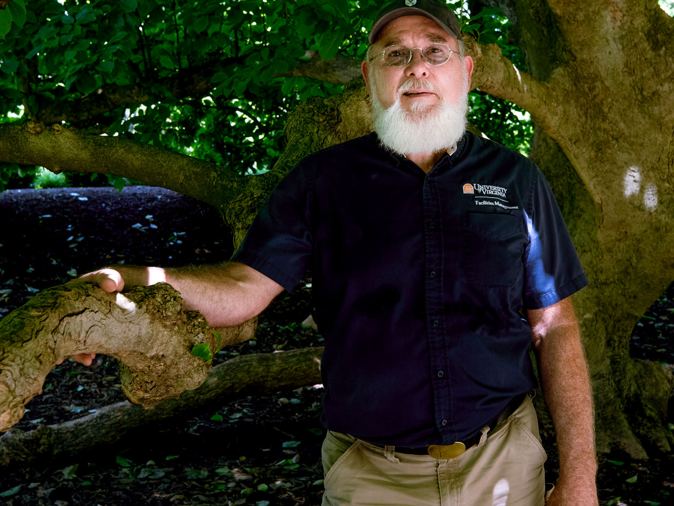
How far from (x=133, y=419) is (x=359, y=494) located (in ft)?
9.01

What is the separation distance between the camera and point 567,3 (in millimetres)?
3930

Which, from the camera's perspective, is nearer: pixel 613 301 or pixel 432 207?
pixel 432 207

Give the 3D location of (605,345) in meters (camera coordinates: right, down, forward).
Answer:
(1.78, 0.61, 4.43)

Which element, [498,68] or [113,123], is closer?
[498,68]

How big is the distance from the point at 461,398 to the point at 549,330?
49cm

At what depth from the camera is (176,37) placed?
541cm

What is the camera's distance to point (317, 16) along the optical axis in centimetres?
388

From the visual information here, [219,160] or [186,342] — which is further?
[219,160]

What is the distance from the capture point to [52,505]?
3.76 m

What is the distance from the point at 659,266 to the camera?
4.27m

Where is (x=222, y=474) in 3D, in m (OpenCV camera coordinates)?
(-0.75, 1.45, 4.24)

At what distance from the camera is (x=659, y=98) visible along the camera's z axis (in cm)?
405

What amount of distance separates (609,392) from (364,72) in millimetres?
2967

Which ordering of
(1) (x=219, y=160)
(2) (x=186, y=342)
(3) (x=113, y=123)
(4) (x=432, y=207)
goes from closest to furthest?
(2) (x=186, y=342) < (4) (x=432, y=207) < (3) (x=113, y=123) < (1) (x=219, y=160)

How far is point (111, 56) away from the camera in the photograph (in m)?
4.16

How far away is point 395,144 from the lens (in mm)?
2302

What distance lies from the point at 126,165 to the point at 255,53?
166 centimetres

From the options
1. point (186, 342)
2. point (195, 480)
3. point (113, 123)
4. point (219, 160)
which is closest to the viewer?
point (186, 342)

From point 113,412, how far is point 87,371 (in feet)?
4.90

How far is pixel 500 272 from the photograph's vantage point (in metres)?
2.20

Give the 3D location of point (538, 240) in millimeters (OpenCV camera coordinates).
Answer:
(699, -44, 2317)

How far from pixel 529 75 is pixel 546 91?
0.14 m
